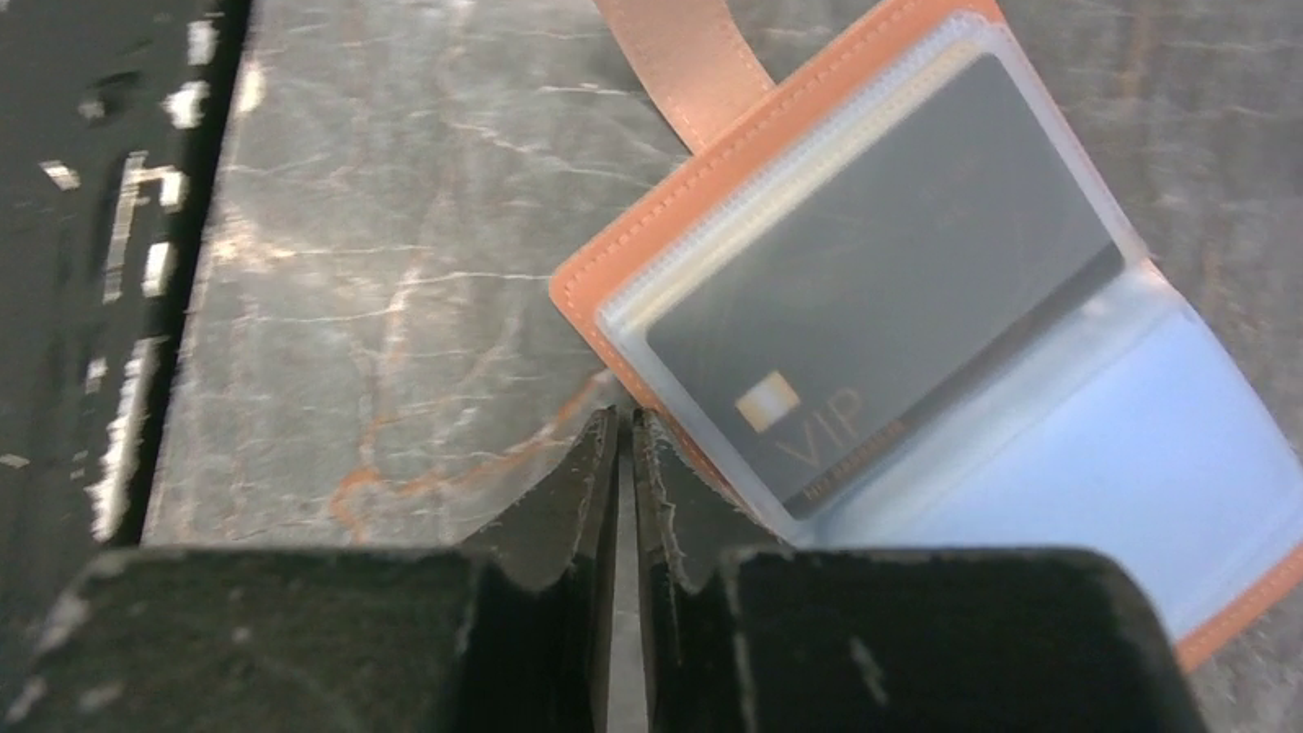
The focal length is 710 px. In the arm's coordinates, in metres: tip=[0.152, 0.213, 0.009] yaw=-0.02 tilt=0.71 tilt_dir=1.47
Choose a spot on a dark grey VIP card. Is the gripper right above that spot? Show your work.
Dark grey VIP card: at (946, 247)
Where the gripper would land: (624, 416)
Gap right in the image ≈ 0.064 m
Gap up in the image ≈ 0.037 m
Image right, in the arm's axes = (cos(yaw), sin(yaw)) = (cos(-0.02), sin(-0.02)) = (1.000, -0.020)
Image up, in the arm's axes = (-sin(yaw), cos(yaw)) = (0.020, 1.000)
Move = gap right × image right + gap up × image up = 0.064 × (1.000, -0.020) + 0.037 × (0.020, 1.000) = (0.065, 0.036) m
Goal = tip + move = (0.152, 0.213) + (0.065, 0.036) = (0.217, 0.249) m
Length of the move = √(0.065² + 0.036²) = 0.074 m
Lined up (within 0.02 m)? 0.074 ≥ 0.02, so no
